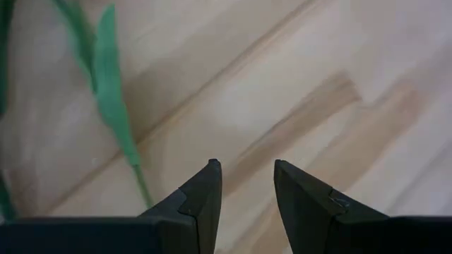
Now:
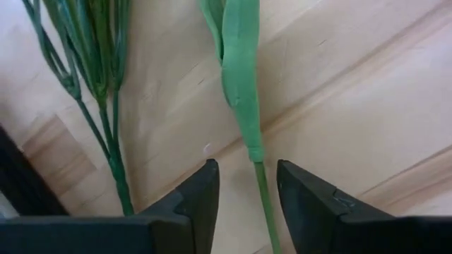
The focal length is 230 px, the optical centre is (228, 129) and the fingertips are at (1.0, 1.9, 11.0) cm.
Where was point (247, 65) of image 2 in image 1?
[116, 96]
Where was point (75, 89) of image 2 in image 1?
out of view
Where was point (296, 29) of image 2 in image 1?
[157, 66]
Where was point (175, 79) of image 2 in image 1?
[57, 108]
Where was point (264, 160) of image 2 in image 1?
[140, 163]
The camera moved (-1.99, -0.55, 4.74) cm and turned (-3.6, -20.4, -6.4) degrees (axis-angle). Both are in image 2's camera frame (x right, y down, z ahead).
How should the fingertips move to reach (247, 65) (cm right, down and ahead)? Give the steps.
In image 1: (116, 96)
Lens distortion: small
Without the rotation = (116, 96) rotated by (3.6, 20.4, 6.4) degrees = (209, 78)
Parallax in x = 209 - 247 = -38 px
Pixels from centre = 209 - 228 = -19 px
Depth = (focal length · move right - pixels from centre · move ahead) / parallax = (230 · (-1.99) - (-19) · 4.74) / (-38) = (-457.7 - (-90.06)) / (-38) = -367.64 / (-38) = 9.7 cm
Right of the camera = (x - centre x) · depth / focal length = (247 - 228) · 9.7 / 230 = 0.8 cm
Down from the camera = (y - centre y) · depth / focal length = (65 - 129) · 9.7 / 230 = -2.7 cm
Offset = (right, down, depth) - fingertips = (0.8, -2.7, 9.7) - (1.0, 1.9, 11.0) = (-0.2, -4.6, -1.3) cm
Is that point where the fingertips would close? no
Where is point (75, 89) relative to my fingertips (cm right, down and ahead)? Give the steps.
In image 1: out of view, so can't triangulate
Depth by eye ≈ 11.1 cm
Right of the camera = (x - centre x) · depth / focal length = (75 - 228) · 11.1 / 230 = -7.4 cm
Down from the camera = (y - centre y) · depth / focal length = (89 - 129) · 11.1 / 230 = -1.9 cm
Offset = (right, down, depth) - fingertips = (-7.4, -1.9, 11.1) - (1.0, 1.9, 11.0) = (-8.4, -3.8, 0.1) cm
Is that point where the fingertips would close? no
